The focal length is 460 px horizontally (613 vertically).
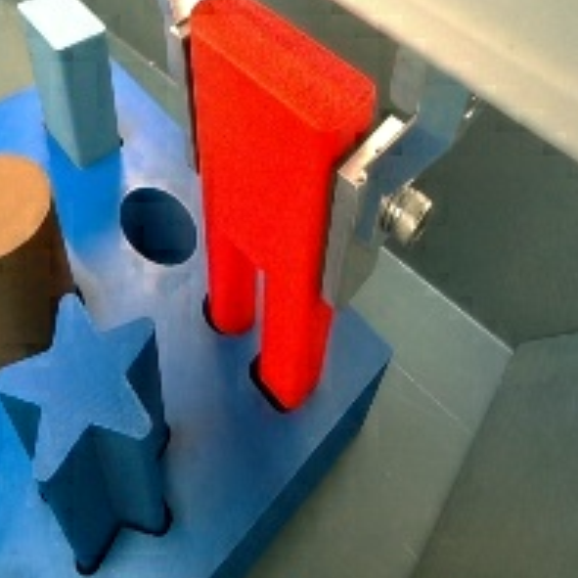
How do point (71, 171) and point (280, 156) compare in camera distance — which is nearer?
point (280, 156)

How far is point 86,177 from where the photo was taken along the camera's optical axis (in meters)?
0.23

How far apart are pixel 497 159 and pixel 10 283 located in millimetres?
237

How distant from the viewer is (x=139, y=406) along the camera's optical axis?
0.12 metres

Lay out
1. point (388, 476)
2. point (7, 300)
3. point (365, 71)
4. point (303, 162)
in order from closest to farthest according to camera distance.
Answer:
1. point (303, 162)
2. point (7, 300)
3. point (388, 476)
4. point (365, 71)

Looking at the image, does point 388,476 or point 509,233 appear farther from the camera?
point 509,233

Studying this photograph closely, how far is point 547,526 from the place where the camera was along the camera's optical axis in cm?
18.2

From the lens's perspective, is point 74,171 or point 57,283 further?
point 74,171

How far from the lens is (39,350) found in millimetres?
163

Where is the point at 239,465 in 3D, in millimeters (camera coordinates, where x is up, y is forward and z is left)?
(-48, 166, 18)

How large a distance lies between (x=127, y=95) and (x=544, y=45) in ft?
0.81

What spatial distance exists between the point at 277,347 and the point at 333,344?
4.7cm

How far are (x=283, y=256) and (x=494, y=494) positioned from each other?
0.460ft

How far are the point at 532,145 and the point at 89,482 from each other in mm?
236

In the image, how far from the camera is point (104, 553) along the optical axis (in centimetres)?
14.2

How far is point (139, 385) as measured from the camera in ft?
0.43

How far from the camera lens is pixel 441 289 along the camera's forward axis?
29.0 centimetres

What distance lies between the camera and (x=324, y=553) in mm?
203

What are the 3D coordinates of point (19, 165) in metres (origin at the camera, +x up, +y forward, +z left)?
(0.033, 0.154, 0.095)

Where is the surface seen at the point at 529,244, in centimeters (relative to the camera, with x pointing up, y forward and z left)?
(1.8, 25.6, -12.9)

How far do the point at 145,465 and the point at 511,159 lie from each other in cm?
22.0

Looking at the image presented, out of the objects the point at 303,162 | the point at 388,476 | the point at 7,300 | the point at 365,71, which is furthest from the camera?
the point at 365,71

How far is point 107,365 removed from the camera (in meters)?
0.12
